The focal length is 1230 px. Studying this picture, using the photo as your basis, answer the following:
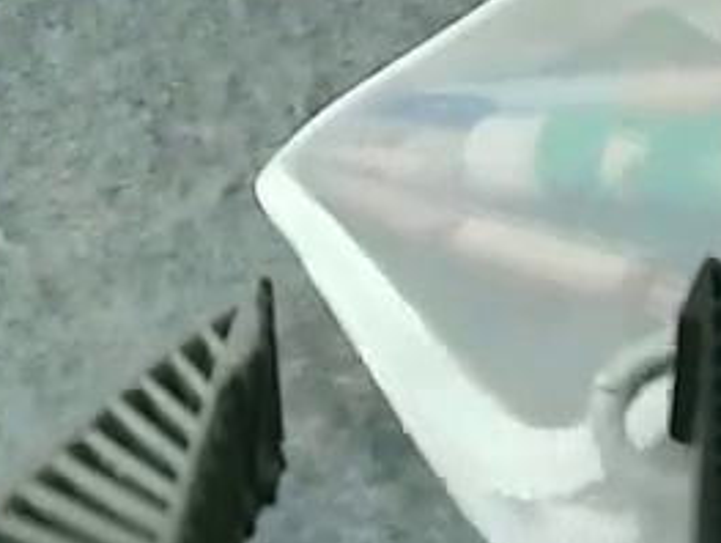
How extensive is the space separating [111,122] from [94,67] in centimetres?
1.9

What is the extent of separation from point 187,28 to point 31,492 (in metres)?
0.262

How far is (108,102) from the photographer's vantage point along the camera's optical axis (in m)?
0.345

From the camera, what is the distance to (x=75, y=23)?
35.6cm

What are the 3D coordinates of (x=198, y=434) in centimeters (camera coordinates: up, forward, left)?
(-1.4, 10.7, 1.4)

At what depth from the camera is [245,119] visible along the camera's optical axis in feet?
1.093

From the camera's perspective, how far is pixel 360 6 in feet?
1.098

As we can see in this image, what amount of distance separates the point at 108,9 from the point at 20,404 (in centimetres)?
11.5

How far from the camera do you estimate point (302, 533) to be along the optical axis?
0.965 ft

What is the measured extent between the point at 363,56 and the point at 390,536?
4.88 inches

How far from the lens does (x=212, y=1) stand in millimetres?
348

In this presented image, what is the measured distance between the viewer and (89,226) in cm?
33.3

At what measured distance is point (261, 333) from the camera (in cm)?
12.5

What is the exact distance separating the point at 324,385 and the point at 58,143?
0.105 m

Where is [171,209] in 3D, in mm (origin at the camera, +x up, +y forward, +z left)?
(16, 329, 50)

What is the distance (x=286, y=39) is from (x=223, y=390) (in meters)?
0.237

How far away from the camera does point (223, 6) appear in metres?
0.346

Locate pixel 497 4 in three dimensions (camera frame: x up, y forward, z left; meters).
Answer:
(0.071, 0.324, -0.037)
